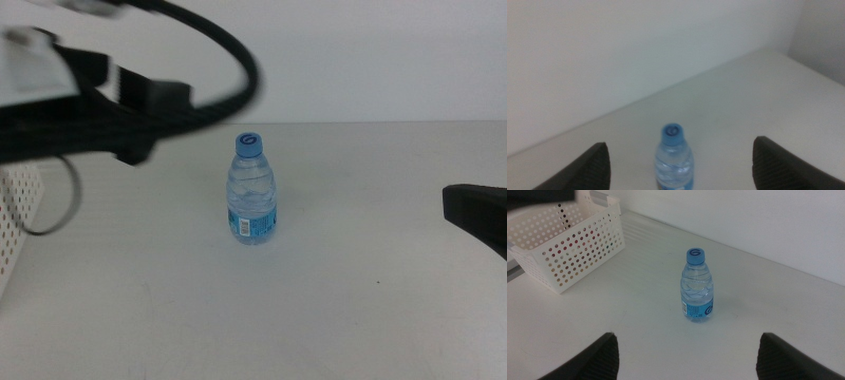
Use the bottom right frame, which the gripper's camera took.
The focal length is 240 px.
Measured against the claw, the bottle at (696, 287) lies right.
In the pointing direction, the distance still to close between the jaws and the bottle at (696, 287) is 12.1in.
